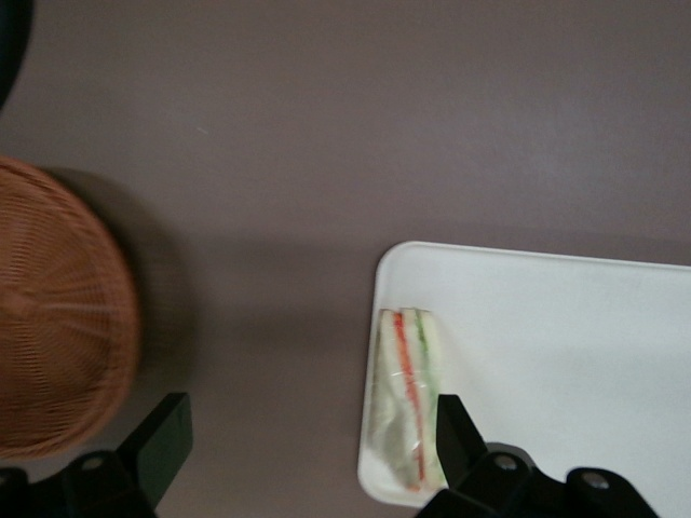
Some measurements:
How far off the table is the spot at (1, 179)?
Roughly 3.6 cm.
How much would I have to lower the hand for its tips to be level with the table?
Roughly 23.8 cm.
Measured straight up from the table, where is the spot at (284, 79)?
Roughly 0.0 cm.
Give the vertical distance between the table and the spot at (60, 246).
Roughly 1.8 cm.
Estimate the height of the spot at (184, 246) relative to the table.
Roughly 0.0 cm.
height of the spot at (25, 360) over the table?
Roughly 1.6 cm.
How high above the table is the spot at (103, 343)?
Roughly 1.8 cm.
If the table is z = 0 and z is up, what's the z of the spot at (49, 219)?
Roughly 1.9 cm.
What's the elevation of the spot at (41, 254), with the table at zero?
Roughly 1.7 cm.
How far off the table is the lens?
Roughly 38.8 cm.
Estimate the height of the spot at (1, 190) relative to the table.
Roughly 2.0 cm.
